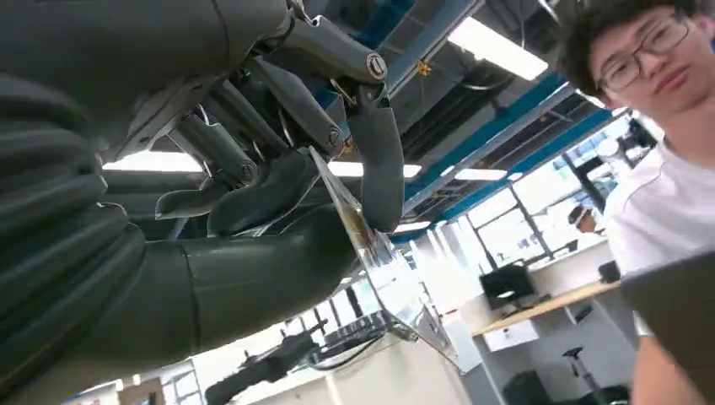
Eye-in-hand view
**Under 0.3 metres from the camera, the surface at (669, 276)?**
Yes.

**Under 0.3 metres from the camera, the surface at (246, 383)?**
No.

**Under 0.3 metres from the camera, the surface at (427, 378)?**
No.

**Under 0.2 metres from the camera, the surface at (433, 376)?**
No.

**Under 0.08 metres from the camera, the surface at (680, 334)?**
No.

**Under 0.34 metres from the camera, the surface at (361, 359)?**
No.

